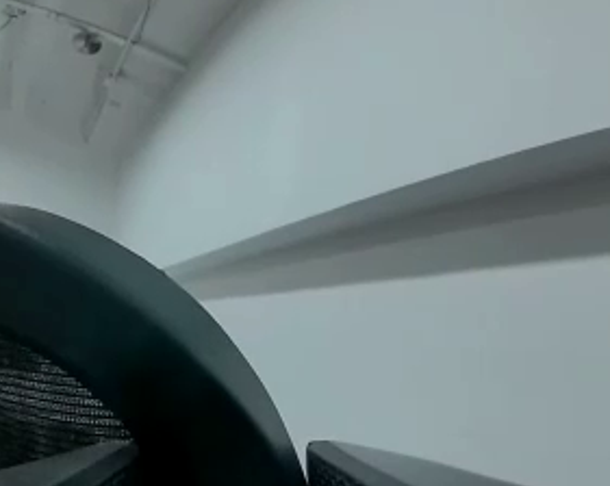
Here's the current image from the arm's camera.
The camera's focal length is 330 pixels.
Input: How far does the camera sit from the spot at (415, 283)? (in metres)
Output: Somewhere near 0.770 m.
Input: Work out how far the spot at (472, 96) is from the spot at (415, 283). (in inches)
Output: About 16.3 in, straight-line.
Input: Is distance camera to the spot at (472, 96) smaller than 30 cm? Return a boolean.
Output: false
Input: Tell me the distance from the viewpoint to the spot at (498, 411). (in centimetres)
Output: Looks like 55.6 cm.
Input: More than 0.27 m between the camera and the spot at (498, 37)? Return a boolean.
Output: true
